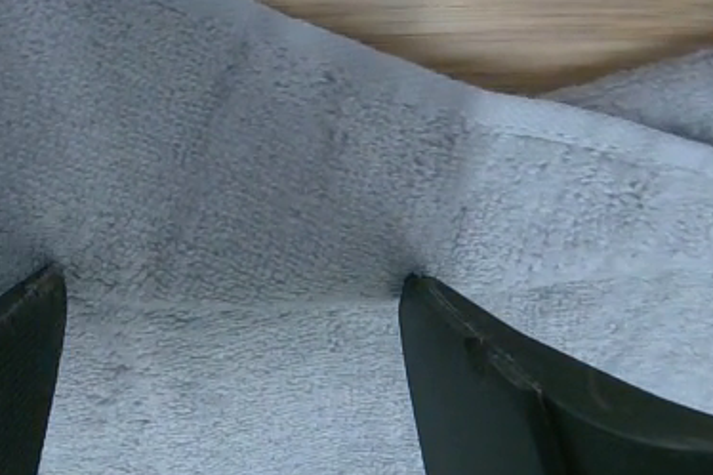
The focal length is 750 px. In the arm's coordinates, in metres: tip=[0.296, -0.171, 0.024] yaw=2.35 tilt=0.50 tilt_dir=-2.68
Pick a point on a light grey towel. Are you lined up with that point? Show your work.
Light grey towel: at (235, 176)
Where the gripper would land: (231, 269)
Gap right in the image ≈ 0.001 m
Gap up in the image ≈ 0.021 m
Image right, in the arm's axes = (cos(yaw), sin(yaw)) = (cos(2.35), sin(2.35)) = (-0.703, 0.711)
Image up, in the arm's axes = (-sin(yaw), cos(yaw)) = (-0.711, -0.703)
Move = gap right × image right + gap up × image up = 0.001 × (-0.703, 0.711) + 0.021 × (-0.711, -0.703) = (-0.016, -0.014) m
New position = tip + move = (0.296, -0.171) + (-0.016, -0.014) = (0.280, -0.185) m
Length of the move = √((-0.016)² + (-0.014)²) = 0.021 m
Lined up (within 0.02 m)? 0.021 ≥ 0.02, so no
